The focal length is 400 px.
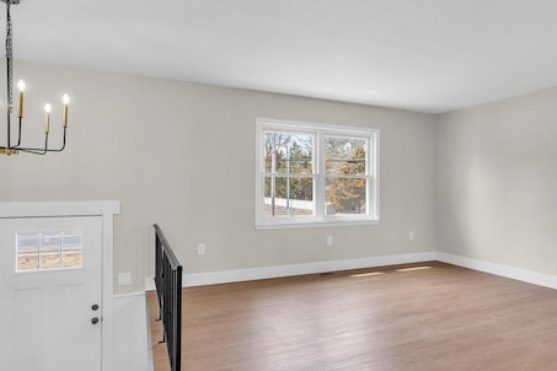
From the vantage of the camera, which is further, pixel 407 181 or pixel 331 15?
pixel 407 181

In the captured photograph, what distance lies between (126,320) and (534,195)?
15.5ft

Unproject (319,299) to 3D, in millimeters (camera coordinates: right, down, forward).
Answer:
(420, 1163, 4010)

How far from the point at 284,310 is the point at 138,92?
2.70 metres

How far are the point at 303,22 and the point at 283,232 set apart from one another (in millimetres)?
2734

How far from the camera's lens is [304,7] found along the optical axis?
263 centimetres

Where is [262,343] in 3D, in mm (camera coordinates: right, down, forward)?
(-114, 1178, 2952)

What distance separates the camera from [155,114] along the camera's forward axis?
14.3 feet

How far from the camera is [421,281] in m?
4.60

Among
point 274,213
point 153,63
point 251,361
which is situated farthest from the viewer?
point 274,213

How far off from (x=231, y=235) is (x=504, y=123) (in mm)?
3672

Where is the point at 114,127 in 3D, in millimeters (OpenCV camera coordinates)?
(-1659, -595, 4201)

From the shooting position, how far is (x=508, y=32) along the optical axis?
289 cm

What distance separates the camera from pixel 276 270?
16.1 ft

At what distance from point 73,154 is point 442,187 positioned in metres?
4.80

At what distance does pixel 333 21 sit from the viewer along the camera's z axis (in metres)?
2.81

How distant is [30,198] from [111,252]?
87 centimetres

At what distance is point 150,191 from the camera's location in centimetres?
431

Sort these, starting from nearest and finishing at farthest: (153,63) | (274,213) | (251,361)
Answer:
(251,361) → (153,63) → (274,213)

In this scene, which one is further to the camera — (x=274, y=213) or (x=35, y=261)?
(x=274, y=213)

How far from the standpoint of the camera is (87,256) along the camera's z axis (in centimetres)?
404

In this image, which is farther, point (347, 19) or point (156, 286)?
point (156, 286)

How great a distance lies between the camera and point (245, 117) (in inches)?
187
